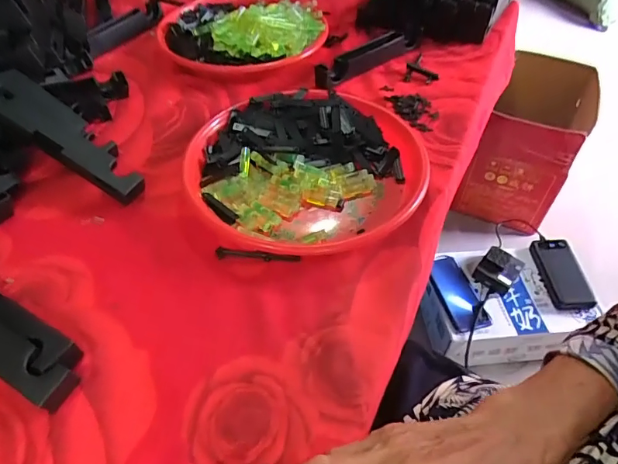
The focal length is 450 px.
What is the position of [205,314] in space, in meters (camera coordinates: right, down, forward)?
(-0.088, 0.070, 0.377)

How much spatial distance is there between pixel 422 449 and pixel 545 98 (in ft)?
4.291

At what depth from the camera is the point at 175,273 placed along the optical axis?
409mm

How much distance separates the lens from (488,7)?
697 millimetres

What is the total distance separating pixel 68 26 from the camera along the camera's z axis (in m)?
0.625

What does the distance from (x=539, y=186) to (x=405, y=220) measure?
77.1cm

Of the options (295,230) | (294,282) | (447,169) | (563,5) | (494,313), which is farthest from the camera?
(563,5)

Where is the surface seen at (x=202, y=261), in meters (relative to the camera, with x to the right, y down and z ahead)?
(-0.099, 0.027, 0.416)

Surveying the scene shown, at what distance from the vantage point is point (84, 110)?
544mm

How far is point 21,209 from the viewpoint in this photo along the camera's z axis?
1.500 ft

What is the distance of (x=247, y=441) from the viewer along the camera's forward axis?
309 mm

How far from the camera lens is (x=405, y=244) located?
0.426 meters

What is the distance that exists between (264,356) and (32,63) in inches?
17.60

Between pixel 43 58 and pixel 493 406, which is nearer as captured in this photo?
pixel 493 406

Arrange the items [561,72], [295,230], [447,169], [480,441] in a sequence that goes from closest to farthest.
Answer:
[480,441] → [295,230] → [447,169] → [561,72]

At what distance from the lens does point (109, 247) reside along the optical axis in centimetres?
43.0

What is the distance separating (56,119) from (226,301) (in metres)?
0.283

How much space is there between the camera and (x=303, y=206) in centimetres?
45.4

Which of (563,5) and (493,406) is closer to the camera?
(493,406)

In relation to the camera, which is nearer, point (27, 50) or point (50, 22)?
point (27, 50)

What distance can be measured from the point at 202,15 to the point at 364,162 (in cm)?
37.9

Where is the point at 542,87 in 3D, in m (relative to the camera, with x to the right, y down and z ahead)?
(0.650, -0.403, 1.245)

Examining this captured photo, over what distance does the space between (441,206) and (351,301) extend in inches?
6.48
